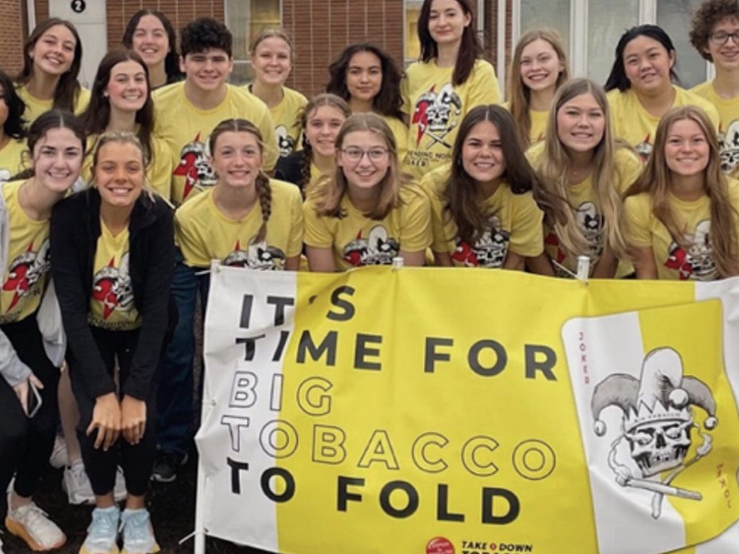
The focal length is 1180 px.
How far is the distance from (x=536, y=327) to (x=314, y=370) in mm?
798

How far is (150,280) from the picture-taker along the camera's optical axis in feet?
14.1

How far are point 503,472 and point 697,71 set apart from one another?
19152 millimetres

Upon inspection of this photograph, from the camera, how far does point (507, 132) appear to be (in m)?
4.45

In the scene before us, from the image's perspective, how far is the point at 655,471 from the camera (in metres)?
4.08

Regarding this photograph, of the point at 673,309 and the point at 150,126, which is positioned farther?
the point at 150,126

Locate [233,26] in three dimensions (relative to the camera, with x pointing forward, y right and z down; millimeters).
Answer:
(22104, -2558, -4713)

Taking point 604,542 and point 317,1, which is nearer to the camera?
point 604,542

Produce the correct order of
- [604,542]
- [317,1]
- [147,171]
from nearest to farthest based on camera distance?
[604,542]
[147,171]
[317,1]

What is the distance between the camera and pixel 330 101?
5.10 m

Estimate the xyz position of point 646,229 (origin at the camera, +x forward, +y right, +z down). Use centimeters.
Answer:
(442, 102, -17)

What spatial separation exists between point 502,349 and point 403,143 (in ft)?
6.09

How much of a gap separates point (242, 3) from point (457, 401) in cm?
1900

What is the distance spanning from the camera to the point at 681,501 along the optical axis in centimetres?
409

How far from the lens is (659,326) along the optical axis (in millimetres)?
4149

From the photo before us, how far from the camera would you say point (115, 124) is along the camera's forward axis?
5156 mm

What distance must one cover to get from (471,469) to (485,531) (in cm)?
21

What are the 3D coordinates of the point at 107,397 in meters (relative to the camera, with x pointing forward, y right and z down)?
(4.22, -0.94, 0.43)

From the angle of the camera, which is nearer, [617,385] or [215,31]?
[617,385]

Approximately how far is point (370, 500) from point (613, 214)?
1.41m

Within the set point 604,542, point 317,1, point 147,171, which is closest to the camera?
point 604,542

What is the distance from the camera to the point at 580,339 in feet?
13.5

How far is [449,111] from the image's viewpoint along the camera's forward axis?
18.5ft
